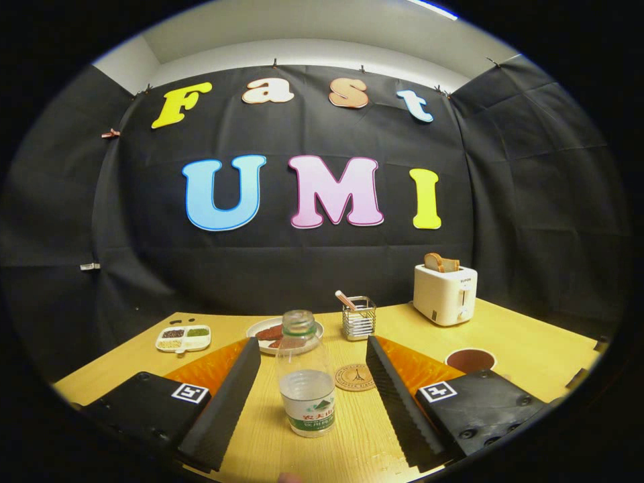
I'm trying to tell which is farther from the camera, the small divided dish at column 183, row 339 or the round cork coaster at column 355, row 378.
It would be the small divided dish.
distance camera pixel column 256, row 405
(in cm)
It's roughly 24.1 cm from the lens.
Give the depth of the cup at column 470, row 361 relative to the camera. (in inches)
Estimated at 8.7 in.
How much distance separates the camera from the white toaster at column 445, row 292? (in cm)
About 48.1 cm from the camera.
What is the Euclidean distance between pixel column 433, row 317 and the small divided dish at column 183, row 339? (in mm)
Approximately 671 mm.
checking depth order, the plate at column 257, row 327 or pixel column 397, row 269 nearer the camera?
The plate at column 257, row 327 is closer to the camera.
